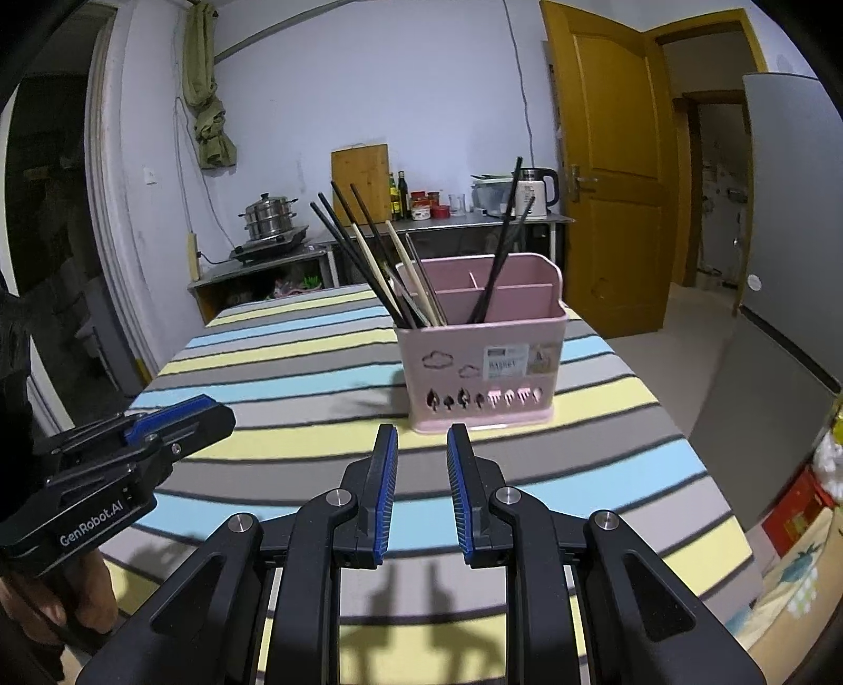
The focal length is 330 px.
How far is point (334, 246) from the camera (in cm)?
136.2
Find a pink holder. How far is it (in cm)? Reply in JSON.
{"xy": [490, 374], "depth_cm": 27.3}
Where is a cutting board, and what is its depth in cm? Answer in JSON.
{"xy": [364, 165], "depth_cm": 148.8}
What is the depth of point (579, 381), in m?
0.339
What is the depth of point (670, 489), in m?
0.196
